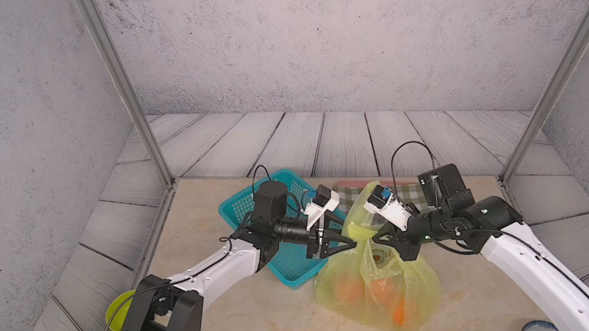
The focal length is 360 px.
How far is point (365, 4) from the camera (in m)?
0.856
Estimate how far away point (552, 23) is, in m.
0.887
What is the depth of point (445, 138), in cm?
115.7
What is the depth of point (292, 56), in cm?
95.0
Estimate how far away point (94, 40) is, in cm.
87.5
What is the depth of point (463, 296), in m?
0.950
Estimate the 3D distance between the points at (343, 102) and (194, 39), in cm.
43.1
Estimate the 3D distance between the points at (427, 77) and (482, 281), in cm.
58.4
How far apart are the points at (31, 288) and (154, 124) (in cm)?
59.1
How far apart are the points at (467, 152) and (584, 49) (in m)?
0.403
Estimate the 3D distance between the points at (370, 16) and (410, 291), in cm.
66.1
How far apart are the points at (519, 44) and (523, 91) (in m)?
0.153
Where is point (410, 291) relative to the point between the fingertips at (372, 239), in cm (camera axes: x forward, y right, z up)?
3.0, 8.8, -11.7
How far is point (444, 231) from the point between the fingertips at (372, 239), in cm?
17.6
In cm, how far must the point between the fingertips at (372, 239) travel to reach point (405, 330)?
26.7
